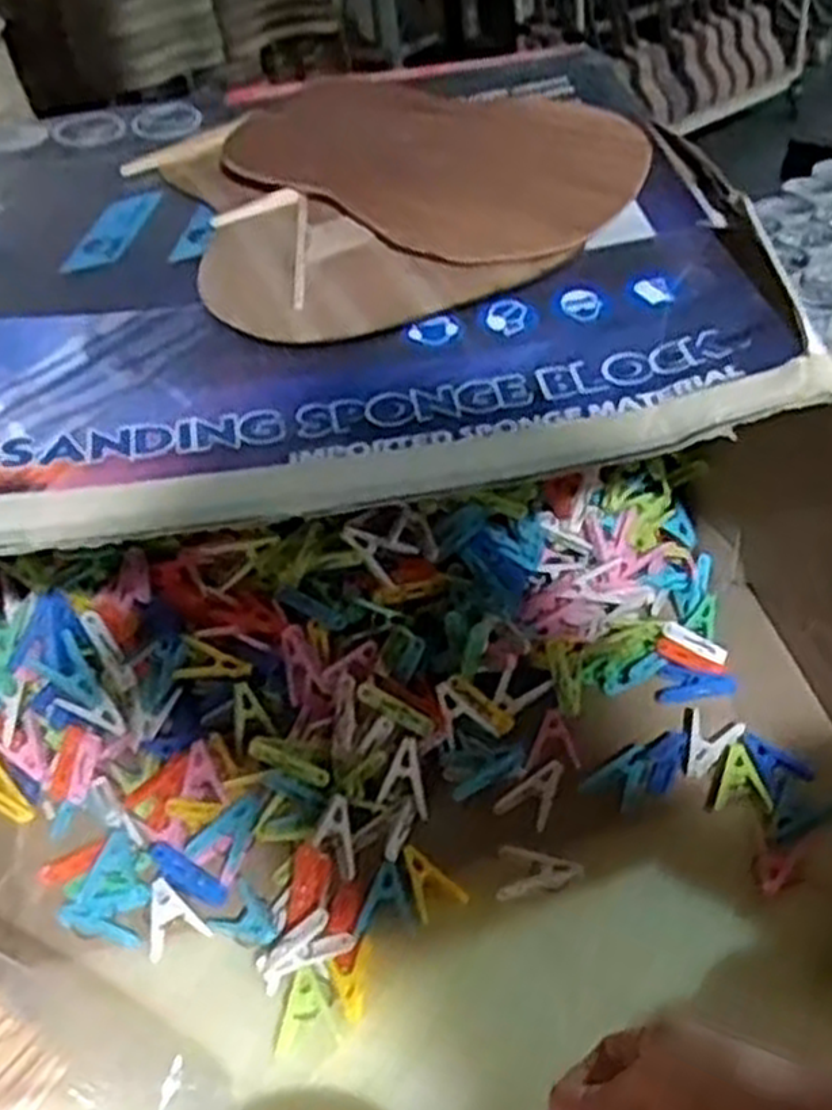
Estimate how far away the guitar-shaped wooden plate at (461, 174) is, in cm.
63.4
